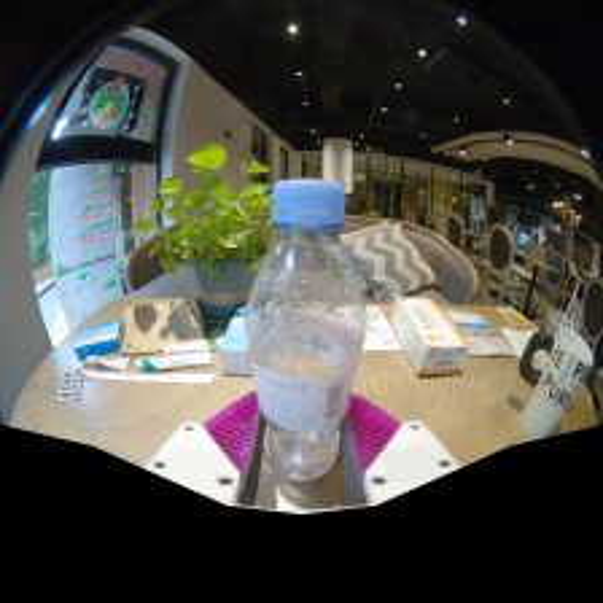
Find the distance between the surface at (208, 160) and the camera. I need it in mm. Roughly 274 mm.
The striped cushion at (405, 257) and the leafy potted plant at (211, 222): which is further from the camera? The farther one is the striped cushion.
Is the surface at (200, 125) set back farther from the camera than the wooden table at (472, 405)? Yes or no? yes
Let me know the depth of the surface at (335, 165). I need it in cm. It's roughly 442.9 cm from the lens.
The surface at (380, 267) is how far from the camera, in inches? Roughly 42.6 in from the viewpoint.
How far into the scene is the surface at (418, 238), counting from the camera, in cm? About 124.5 cm from the camera.
